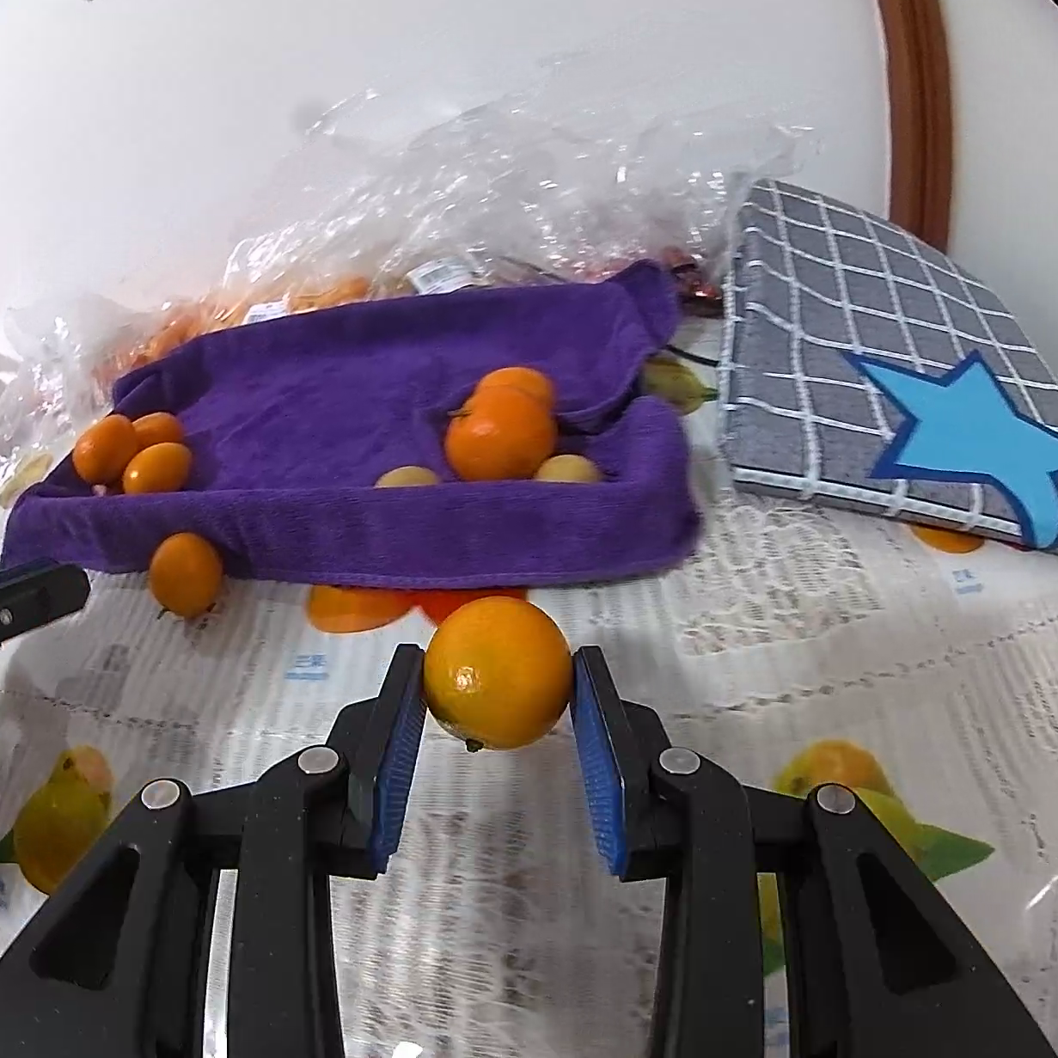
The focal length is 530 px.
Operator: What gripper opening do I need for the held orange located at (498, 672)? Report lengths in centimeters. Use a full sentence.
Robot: For the held orange located at (498, 672), the width is 3.2 cm.
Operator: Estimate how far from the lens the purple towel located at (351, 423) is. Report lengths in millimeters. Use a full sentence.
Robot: From the viewpoint of this photo, the purple towel located at (351, 423) is 273 mm away.
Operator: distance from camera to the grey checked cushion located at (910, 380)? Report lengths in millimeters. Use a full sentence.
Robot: The camera sees the grey checked cushion located at (910, 380) at a depth of 211 mm.
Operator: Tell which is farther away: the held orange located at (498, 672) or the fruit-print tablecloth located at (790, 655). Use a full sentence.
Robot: Depth comparison of the held orange located at (498, 672) and the fruit-print tablecloth located at (790, 655): the farther is the fruit-print tablecloth.
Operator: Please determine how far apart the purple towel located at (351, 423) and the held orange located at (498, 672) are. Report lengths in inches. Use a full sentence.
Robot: The distance of the purple towel located at (351, 423) from the held orange located at (498, 672) is about 8.0 in.
